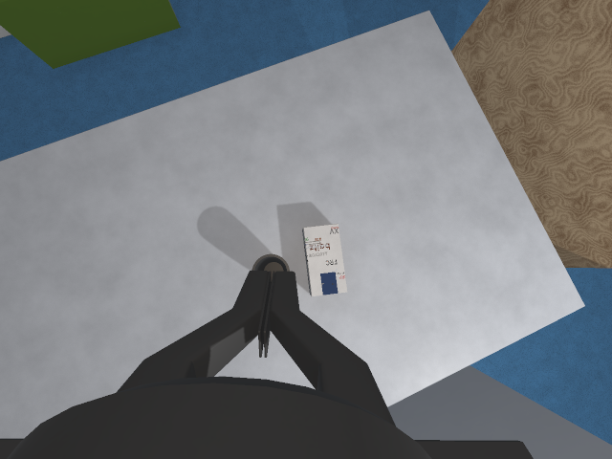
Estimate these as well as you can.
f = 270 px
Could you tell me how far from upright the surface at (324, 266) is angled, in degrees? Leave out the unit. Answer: 90
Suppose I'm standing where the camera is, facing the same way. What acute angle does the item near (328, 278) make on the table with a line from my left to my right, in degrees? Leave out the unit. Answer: 83
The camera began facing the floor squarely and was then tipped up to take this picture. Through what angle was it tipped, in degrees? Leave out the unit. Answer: 8
